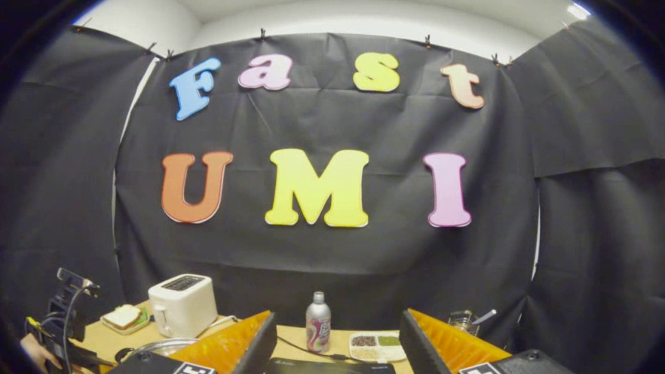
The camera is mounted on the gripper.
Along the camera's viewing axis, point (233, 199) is 0.863 meters out.
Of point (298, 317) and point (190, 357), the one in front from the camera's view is point (190, 357).
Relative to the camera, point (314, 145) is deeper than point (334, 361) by 0.447 meters.
